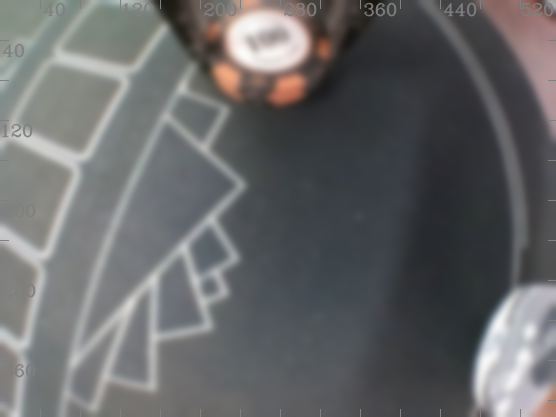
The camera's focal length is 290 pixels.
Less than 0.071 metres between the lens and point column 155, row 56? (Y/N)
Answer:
N
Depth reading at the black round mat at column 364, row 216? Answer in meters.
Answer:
0.086 metres
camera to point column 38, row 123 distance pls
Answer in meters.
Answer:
0.083 metres
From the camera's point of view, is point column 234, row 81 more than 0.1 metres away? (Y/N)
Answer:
N
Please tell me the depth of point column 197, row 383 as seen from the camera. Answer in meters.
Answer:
0.073 metres
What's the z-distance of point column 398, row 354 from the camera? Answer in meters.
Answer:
0.079 metres
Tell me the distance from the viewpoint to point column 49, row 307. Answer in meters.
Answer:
0.073 metres
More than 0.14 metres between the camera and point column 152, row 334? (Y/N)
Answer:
N
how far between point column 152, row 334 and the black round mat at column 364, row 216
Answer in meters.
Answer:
0.073 metres
